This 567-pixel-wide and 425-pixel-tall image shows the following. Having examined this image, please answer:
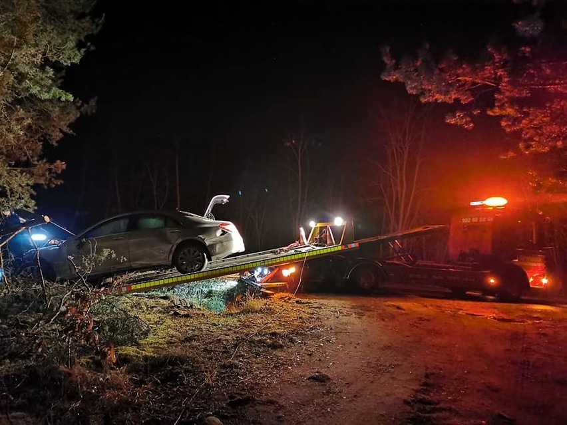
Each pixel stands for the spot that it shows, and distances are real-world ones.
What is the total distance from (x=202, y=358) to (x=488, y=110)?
929cm

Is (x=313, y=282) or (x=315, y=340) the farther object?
(x=313, y=282)

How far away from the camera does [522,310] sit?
32.2ft

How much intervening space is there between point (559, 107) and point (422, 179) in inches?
580

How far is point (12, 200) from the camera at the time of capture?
9.17 meters

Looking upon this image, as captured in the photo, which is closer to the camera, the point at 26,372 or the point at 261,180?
the point at 26,372

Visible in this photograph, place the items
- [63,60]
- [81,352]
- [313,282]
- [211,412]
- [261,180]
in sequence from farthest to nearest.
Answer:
[261,180], [313,282], [63,60], [81,352], [211,412]

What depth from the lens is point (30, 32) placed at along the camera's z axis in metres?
7.34

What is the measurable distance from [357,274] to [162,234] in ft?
21.3

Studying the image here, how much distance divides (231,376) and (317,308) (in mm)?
4182

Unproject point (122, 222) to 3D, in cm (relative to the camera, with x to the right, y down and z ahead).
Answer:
(-323, 20, 873)

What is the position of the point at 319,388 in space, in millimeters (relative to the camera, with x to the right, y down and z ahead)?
(408, 2015, 4980)

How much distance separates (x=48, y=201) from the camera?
36.6m

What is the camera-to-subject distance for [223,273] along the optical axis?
889 centimetres

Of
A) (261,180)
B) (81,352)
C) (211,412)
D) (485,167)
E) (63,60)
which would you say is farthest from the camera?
(261,180)

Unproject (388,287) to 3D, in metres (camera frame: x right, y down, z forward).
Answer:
(3.33, 2.39, 13.80)

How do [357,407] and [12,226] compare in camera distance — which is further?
[12,226]

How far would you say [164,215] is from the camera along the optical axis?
28.9 ft

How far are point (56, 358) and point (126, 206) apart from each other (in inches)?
1309

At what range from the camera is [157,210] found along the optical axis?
896cm

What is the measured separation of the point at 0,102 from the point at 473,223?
1172 centimetres

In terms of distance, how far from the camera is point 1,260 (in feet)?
25.4

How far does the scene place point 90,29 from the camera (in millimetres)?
9195
